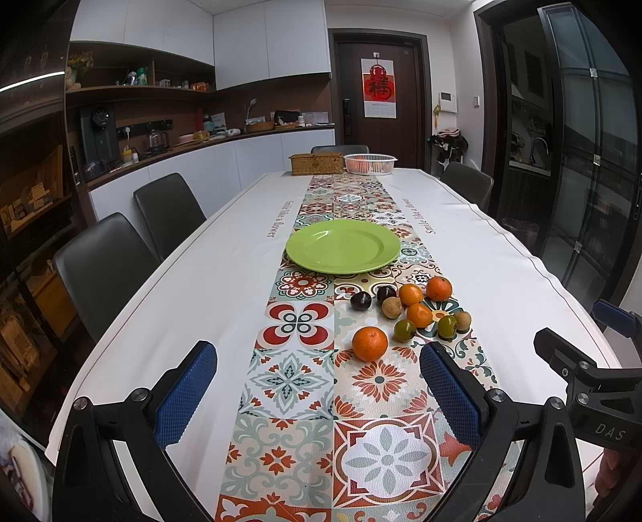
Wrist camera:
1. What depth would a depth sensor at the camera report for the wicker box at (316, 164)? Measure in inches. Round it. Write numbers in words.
Forty-four inches
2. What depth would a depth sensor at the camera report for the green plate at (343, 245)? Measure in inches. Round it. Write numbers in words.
Nineteen inches
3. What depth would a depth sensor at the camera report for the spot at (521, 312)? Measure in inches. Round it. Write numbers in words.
Twelve inches
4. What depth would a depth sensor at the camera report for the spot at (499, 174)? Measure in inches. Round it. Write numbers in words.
Sixty-one inches
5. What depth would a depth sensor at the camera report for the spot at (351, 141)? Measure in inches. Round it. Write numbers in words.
Ninety inches
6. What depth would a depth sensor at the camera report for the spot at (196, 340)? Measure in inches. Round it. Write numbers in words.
Twelve inches
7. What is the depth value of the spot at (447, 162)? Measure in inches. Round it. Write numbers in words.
Seventy-five inches
